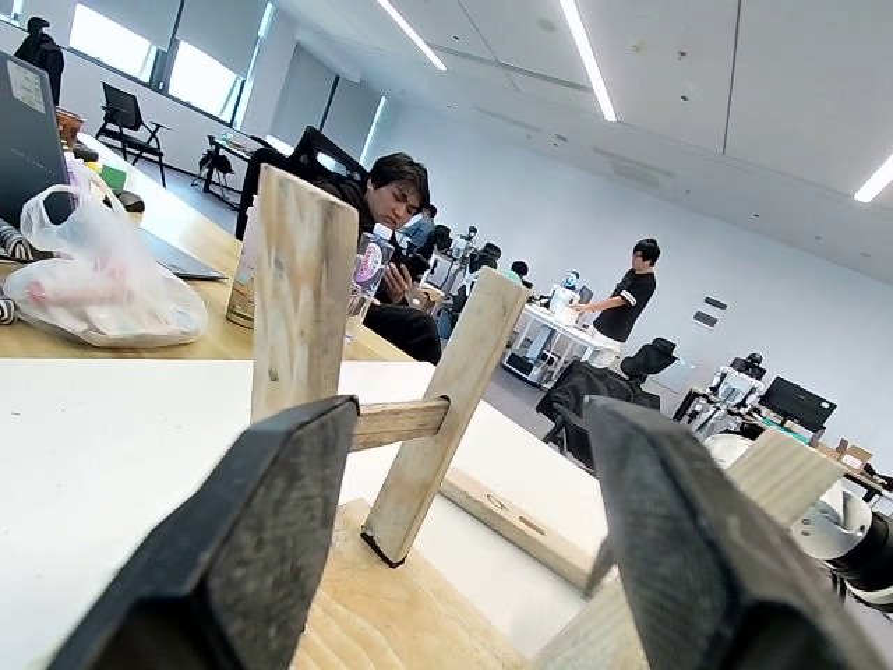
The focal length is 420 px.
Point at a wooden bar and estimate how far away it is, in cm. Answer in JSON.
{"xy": [309, 229], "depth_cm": 14.0}
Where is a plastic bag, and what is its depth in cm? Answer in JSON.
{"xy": [103, 292], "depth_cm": 43.1}
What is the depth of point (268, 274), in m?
0.152
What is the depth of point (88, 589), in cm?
21.8
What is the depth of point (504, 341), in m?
0.235
